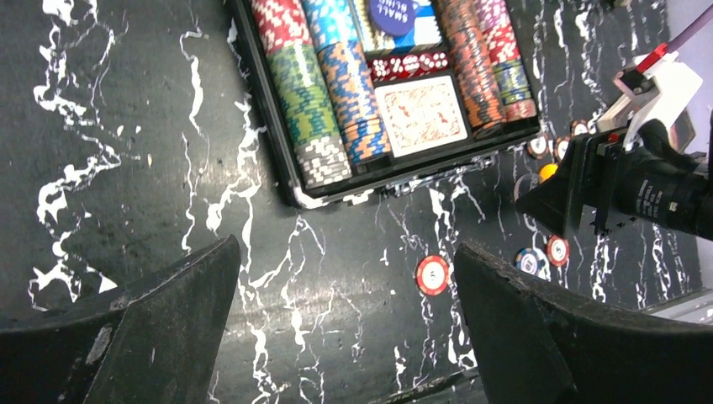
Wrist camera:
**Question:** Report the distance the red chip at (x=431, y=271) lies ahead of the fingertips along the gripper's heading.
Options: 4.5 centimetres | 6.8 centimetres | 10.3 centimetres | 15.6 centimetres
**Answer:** 10.3 centimetres

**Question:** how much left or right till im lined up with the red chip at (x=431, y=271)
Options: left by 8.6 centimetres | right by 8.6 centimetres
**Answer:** right by 8.6 centimetres

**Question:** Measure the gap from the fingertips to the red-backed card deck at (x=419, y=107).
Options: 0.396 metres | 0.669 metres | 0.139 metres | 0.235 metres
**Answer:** 0.235 metres

